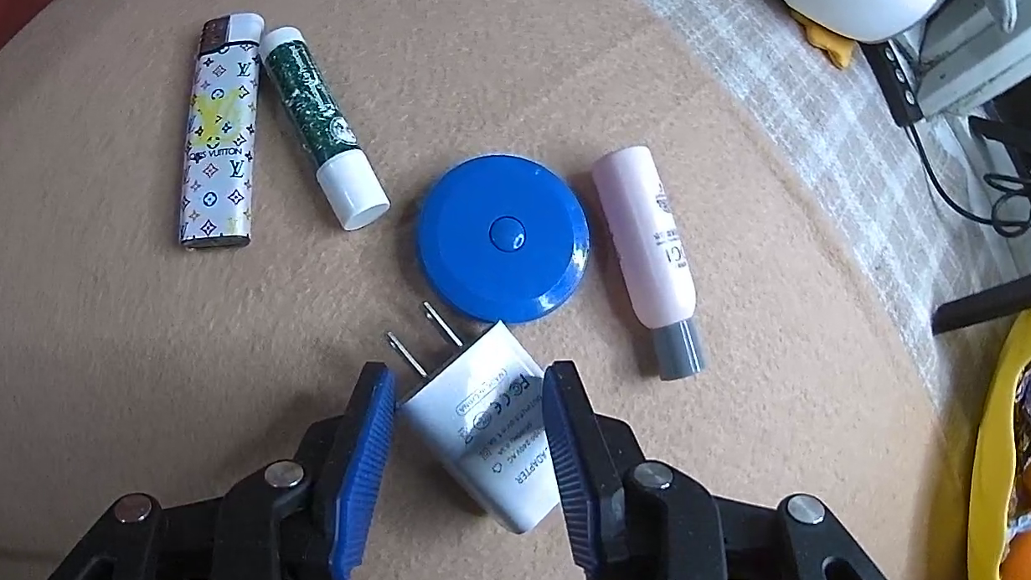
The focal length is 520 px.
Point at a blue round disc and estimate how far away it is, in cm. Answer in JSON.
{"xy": [504, 234], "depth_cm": 14.7}
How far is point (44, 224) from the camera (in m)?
0.139
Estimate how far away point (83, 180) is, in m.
0.145
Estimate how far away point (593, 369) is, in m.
0.154
